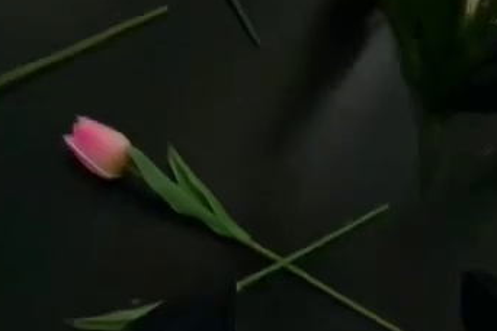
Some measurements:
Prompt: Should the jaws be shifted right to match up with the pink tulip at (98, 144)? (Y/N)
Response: N

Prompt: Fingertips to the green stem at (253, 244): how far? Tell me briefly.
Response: 28.4 centimeters away.

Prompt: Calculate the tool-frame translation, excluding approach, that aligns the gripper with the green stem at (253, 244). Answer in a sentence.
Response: Move 5.7 centimeters to the left and 10.2 centimeters down.

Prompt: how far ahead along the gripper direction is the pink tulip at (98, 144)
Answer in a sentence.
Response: It's 23.8 centimeters.

